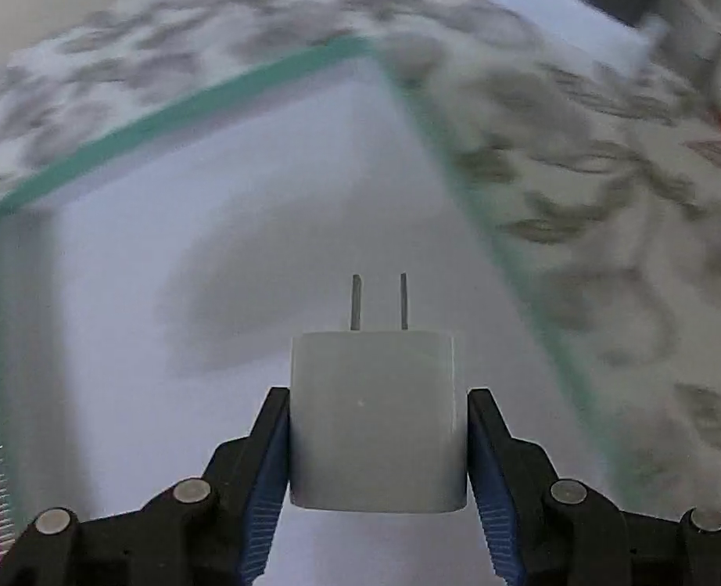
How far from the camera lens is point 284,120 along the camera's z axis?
23.9 cm

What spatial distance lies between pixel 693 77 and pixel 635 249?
0.248 m

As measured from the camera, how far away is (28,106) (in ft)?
0.917

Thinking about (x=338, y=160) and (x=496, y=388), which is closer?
(x=496, y=388)

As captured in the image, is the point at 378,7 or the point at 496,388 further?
the point at 378,7

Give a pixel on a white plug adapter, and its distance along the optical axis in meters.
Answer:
(375, 420), 0.103 meters

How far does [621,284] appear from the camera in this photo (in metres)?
0.195

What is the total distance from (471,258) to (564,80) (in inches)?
5.37

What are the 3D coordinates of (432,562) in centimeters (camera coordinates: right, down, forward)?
(2.6, 10.1, 15.8)

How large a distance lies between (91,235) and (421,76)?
0.656 ft

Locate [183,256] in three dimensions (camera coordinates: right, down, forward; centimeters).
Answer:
(-8.3, -1.7, 21.4)

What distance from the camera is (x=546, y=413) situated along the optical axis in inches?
6.89

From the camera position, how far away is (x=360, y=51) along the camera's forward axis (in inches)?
9.05

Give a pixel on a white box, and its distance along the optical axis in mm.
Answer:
[569, 13], 240 mm

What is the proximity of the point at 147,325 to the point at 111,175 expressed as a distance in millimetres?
93

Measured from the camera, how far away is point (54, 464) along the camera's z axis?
0.182 m

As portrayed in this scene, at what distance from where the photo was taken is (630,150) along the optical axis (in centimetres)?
22.1

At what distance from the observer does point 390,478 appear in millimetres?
100

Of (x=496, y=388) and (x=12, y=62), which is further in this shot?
(x=12, y=62)
